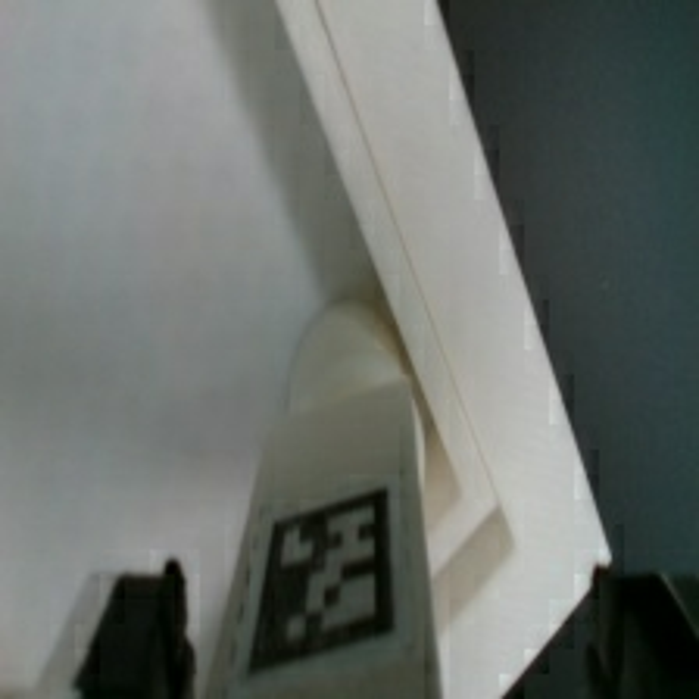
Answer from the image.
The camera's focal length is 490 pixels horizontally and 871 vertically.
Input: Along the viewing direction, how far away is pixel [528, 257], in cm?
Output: approximately 14.1 centimeters
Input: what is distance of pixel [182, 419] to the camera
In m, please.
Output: approximately 0.134 meters
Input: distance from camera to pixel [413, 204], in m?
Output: approximately 0.105 meters
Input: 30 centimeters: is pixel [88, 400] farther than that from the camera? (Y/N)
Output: N
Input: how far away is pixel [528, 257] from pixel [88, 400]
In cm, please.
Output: approximately 12.2 centimeters
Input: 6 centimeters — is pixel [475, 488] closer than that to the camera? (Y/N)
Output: N
